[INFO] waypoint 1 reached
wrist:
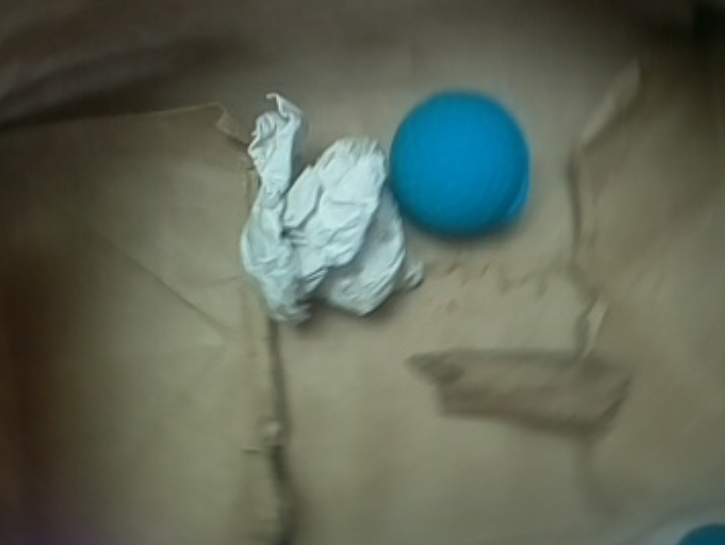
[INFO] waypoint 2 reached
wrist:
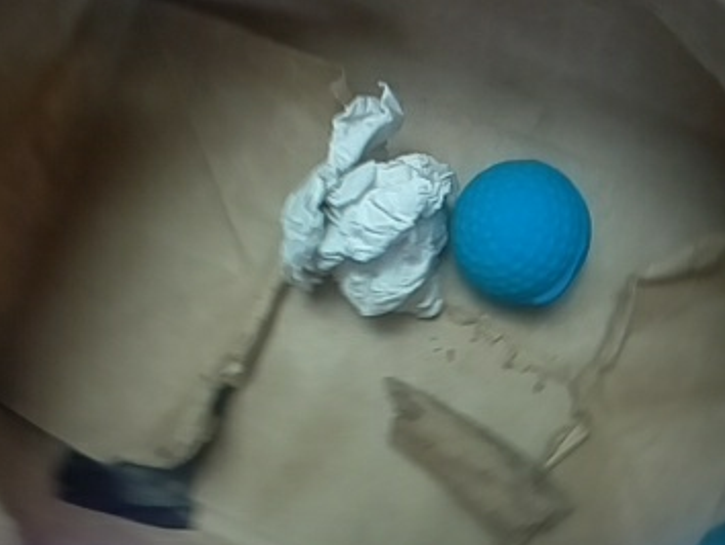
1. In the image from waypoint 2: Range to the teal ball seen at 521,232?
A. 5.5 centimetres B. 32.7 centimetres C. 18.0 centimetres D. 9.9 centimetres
C. 18.0 centimetres
